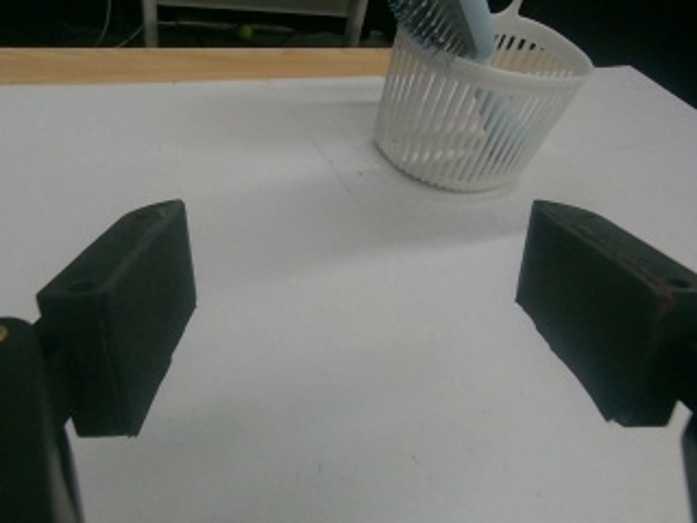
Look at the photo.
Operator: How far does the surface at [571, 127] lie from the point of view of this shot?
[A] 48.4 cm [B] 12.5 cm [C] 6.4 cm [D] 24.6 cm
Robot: [A] 48.4 cm
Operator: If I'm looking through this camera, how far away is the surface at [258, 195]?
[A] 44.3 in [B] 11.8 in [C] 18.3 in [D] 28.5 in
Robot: [B] 11.8 in
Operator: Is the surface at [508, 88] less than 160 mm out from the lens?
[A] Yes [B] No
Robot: [B] No
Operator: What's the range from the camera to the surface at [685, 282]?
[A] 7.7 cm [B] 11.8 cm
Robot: [A] 7.7 cm
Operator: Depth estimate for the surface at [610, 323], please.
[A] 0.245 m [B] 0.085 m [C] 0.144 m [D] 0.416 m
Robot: [B] 0.085 m
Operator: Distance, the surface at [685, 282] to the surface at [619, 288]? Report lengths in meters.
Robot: 0.009 m
